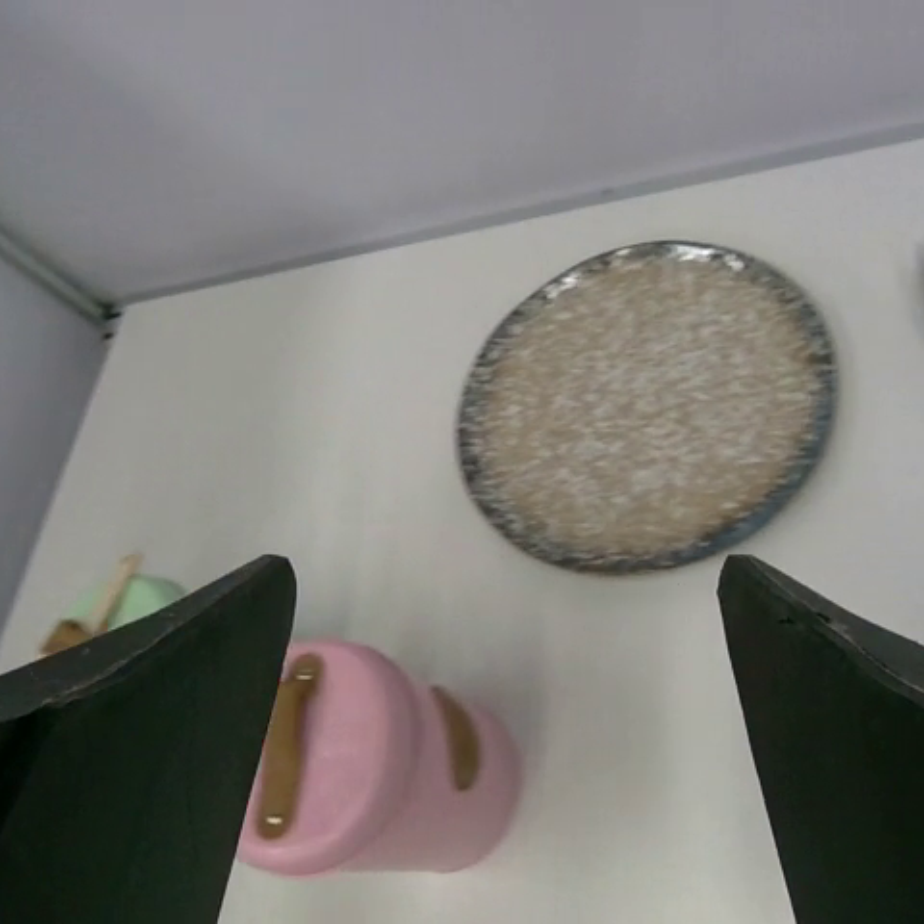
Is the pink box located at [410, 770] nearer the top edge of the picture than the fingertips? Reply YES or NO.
NO
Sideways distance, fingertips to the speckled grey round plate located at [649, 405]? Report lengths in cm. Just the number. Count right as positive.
9.6
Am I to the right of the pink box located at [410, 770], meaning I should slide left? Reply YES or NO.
YES
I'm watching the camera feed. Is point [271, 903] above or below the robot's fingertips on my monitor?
below
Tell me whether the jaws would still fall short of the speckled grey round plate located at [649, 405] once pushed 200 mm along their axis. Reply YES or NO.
YES
